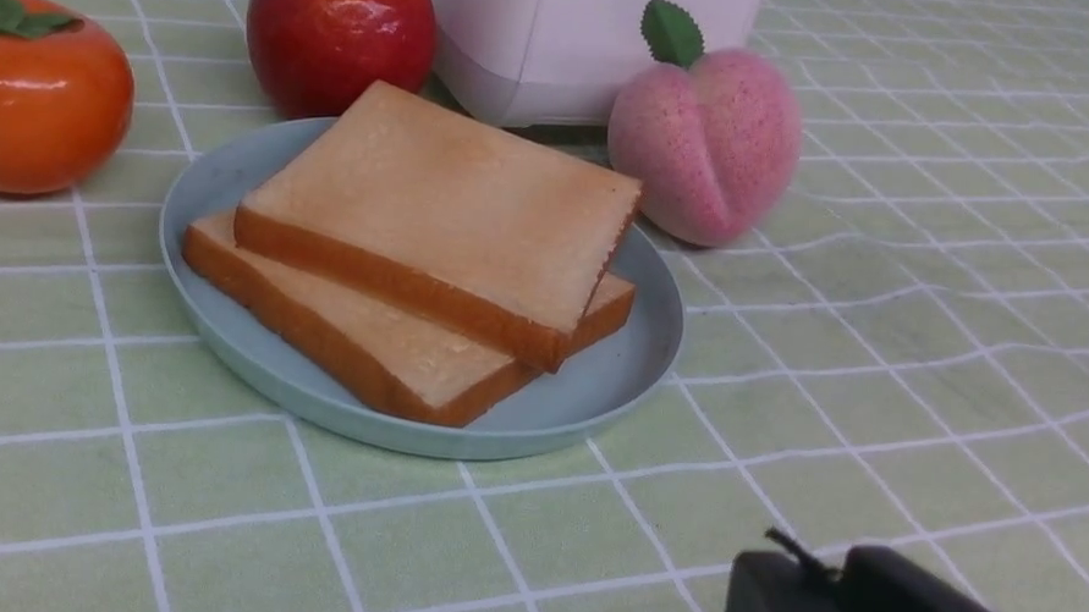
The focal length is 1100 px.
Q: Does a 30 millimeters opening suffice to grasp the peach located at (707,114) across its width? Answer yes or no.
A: No.
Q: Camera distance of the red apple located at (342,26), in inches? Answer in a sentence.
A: The red apple located at (342,26) sits 17.0 inches from the camera.
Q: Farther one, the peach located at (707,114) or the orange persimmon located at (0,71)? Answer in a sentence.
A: Comparing the orange persimmon located at (0,71) and the peach located at (707,114), the more distant object is the peach.
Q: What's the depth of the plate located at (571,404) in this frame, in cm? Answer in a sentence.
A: The distance from the camera to the plate located at (571,404) is 35.9 centimeters.
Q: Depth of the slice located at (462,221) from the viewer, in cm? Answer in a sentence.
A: The distance from the camera to the slice located at (462,221) is 36.8 centimeters.
